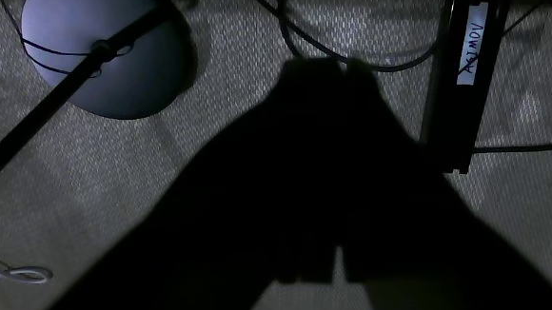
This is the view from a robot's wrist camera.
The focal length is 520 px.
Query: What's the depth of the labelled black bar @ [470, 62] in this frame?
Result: 27.4 inches
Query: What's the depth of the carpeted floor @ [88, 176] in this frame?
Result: 40.9 inches
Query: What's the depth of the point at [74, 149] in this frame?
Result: 39.4 inches
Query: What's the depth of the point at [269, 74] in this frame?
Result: 33.2 inches
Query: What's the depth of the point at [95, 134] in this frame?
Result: 38.3 inches
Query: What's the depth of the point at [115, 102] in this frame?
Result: 34.7 inches
